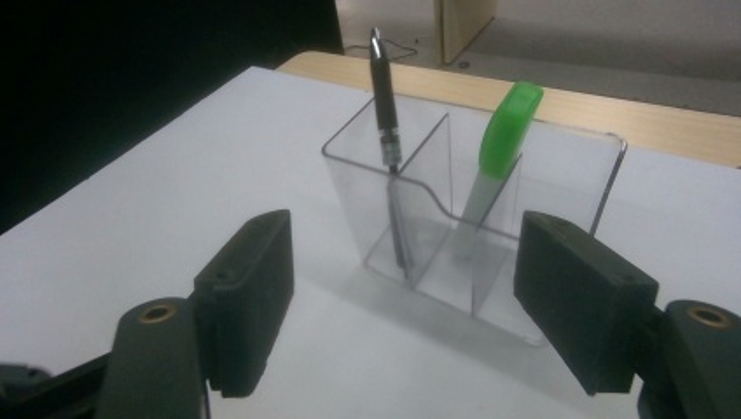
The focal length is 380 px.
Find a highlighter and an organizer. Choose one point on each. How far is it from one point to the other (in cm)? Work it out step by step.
Highlighter: at (511, 119), depth ≈ 16.0 cm
Organizer: at (560, 178), depth ≈ 18.8 cm
Offset across the image ≈ 4.2 cm
Depth offset = 18.8 - 16.0 = 2.8 cm
Distance = √(offset across the image² + depth offset²) = √(4.2² + 2.8²) = 5.0 cm
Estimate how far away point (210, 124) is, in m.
0.43
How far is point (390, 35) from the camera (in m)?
2.06
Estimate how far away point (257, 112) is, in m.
0.43
